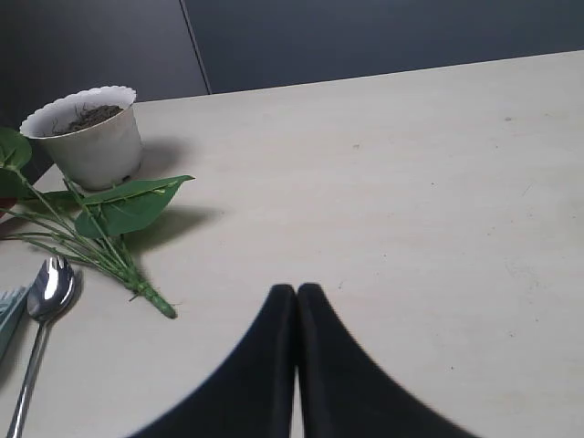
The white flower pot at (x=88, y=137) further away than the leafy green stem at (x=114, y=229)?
yep
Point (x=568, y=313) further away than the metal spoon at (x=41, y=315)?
nope
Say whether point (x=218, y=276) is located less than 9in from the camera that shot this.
nope
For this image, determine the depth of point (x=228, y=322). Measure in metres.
0.339m
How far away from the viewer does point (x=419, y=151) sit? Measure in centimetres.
48.9cm
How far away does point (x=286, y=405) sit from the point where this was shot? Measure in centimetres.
6.9cm
